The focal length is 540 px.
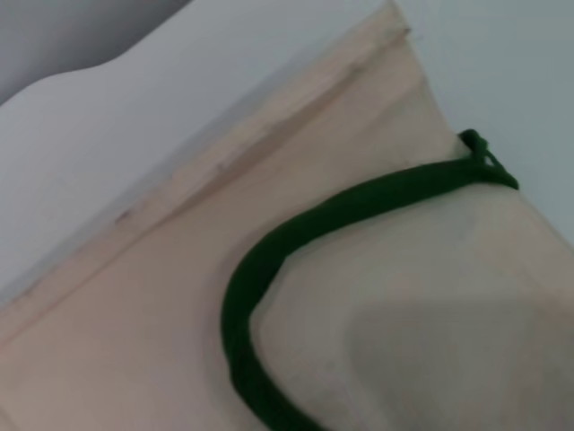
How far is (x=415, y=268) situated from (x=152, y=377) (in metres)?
0.12

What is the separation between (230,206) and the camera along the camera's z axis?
22.4 cm

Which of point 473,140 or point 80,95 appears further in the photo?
point 80,95

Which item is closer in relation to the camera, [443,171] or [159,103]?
[443,171]

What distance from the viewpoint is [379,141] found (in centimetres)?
23.4

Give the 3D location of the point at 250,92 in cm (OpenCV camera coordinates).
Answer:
(-1.7, -7.0, 30.3)

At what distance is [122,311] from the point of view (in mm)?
219

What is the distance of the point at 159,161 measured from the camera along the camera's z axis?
296mm

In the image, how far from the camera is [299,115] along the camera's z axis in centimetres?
22.1

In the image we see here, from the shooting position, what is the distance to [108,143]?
0.30 metres

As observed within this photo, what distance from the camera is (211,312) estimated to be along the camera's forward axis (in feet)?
0.73

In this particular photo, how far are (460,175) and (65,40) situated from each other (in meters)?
0.24

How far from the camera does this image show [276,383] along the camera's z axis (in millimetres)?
221

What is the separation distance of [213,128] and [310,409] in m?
0.16

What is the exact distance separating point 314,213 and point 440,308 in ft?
0.22

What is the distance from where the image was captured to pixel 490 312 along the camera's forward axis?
0.756 ft

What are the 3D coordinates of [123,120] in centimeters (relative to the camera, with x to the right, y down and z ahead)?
(-8.8, -5.5, 30.8)

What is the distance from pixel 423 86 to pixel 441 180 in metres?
0.04

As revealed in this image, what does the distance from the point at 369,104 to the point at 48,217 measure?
18.0 centimetres

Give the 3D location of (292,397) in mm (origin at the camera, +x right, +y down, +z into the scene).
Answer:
(5, 73, 223)

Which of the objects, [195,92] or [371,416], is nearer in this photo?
[371,416]
